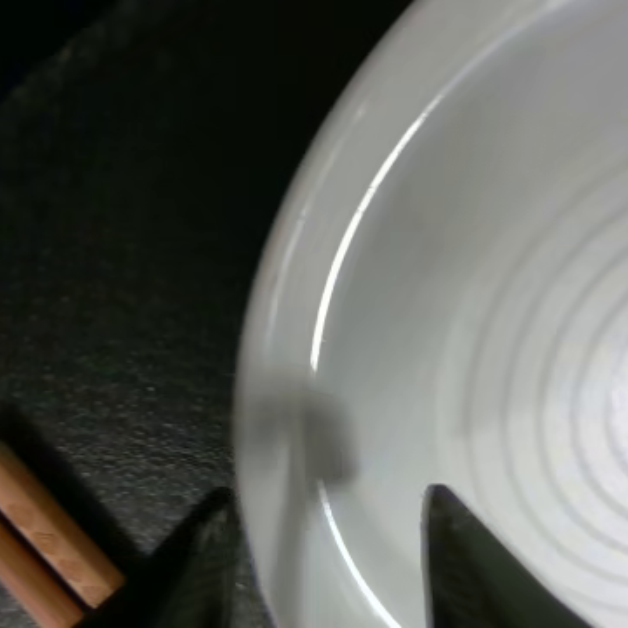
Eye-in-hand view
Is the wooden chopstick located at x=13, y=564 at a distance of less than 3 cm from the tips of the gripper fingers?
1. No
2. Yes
1
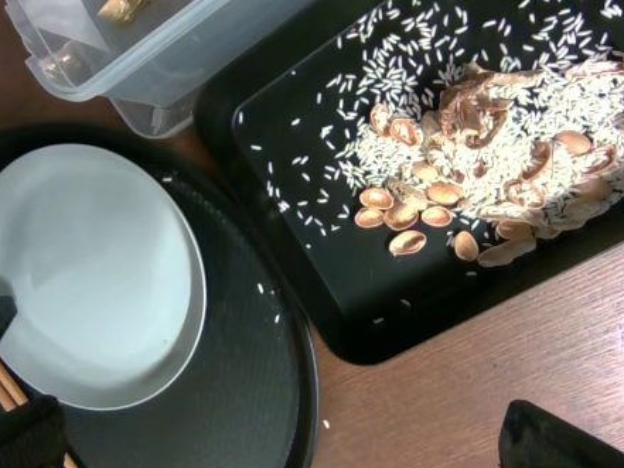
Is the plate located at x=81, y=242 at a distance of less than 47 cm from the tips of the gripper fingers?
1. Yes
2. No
1
